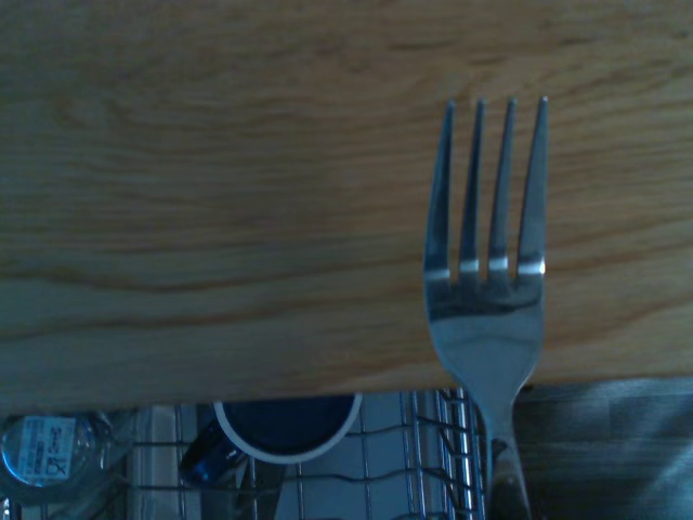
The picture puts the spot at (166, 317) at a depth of 8.0 inches.
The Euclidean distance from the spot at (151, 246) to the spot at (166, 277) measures 0.4 inches.
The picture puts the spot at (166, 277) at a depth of 8.0 inches.
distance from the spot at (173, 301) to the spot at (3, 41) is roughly 3.9 inches
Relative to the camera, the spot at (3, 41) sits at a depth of 8.2 inches.
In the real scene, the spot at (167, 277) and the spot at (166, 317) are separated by 0.5 inches, point to point.
